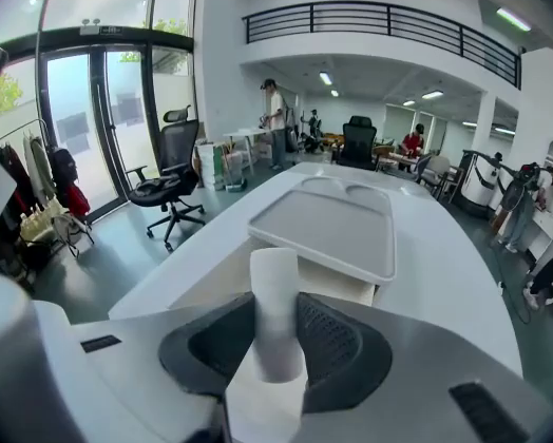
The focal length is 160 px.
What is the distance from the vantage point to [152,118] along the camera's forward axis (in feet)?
6.26

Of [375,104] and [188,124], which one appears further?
[375,104]

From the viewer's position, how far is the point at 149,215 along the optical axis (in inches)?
67.48

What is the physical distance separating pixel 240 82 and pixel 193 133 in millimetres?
2961

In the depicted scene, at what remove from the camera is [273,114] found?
2374mm

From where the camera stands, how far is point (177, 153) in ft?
4.29

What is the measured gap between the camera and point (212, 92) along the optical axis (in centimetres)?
244.6

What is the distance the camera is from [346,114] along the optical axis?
536.1 centimetres

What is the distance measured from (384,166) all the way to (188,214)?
276.8 cm

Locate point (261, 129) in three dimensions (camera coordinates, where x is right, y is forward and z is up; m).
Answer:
(-0.279, 2.606, 1.653)

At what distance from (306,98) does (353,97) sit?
1947mm

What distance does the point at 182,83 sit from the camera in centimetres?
214.1

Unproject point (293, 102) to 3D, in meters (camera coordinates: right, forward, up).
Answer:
(0.705, 5.647, 4.912)

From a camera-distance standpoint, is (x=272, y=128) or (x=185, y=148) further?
(x=272, y=128)

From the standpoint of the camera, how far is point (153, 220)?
162.1cm

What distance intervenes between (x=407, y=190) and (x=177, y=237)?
5.753 feet

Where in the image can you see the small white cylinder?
(279, 276)

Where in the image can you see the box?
(344,285)

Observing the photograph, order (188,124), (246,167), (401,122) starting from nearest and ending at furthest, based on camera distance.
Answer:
(188,124)
(246,167)
(401,122)
